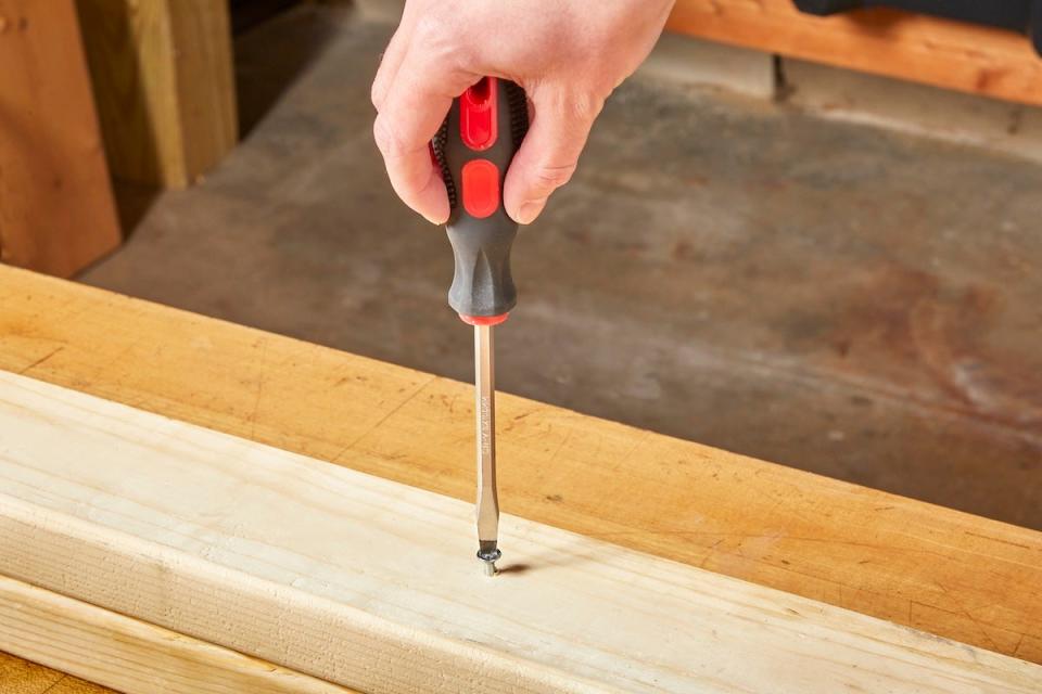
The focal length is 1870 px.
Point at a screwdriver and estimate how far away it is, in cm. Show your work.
Position in the image: (483, 255)
Edge pixels: (483, 77), (487, 572)
Apparent span = √((487 − 483)² + (572 − 77)²) = 495 px
Actual span ≈ 20.4 cm
Distance from the camera = focal length × actual span / apparent span = 1870 × 20.4 / 495 = 77.1 cm
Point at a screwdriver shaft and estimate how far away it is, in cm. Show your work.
Position in the image: (485, 445)
Edge pixels: (483, 325), (490, 573)
Apparent span = √((490 − 483)² + (573 − 325)²) = 248 px
Actual span ≈ 11.1 cm
Distance from the camera = focal length × actual span / apparent span = 1870 × 11.1 / 248 = 83.7 cm
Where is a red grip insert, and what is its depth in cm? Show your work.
Position in the image: (479, 115)
Edge pixels: (475, 151), (482, 77)
Apparent span = √((482 − 475)² + (151 − 77)²) = 74 px
Actual span ≈ 2.9 cm
Distance from the camera = focal length × actual span / apparent span = 1870 × 2.9 / 74 = 73.3 cm
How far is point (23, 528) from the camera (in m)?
0.907
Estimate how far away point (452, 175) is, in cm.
75.8
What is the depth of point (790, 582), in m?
0.885
